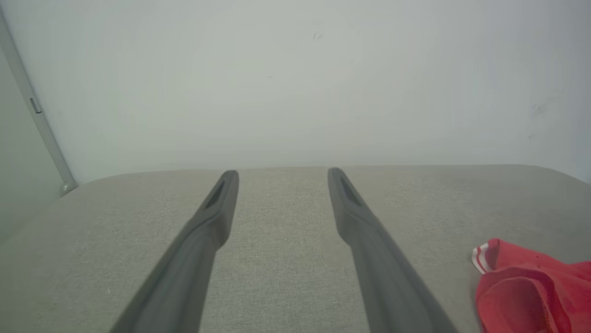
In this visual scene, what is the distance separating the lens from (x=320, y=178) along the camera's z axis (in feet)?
1.404

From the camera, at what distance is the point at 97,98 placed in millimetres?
527

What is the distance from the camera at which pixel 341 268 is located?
0.816ft

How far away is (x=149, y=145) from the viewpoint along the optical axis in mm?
595

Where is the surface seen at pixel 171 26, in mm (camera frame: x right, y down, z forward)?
(-262, -285, 475)

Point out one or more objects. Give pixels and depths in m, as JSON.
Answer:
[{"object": "pale wall", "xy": [276, 69], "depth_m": 0.534}]

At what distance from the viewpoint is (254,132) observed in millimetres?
598

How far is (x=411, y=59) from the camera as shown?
1.798 ft

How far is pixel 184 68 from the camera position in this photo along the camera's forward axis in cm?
51.5

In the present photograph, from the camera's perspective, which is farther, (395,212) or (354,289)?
(395,212)

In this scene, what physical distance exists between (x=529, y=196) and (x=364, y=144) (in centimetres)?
35.7

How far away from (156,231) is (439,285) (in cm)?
33.9

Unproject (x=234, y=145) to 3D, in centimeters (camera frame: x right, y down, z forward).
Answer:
(-16.0, -3.7, 61.0)

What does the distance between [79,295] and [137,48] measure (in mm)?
487

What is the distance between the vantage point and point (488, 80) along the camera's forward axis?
0.590 meters

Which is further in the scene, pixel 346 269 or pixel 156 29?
pixel 156 29

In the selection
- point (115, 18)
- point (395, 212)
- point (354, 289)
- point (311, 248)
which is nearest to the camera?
point (354, 289)

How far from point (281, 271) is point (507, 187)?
1.484 feet
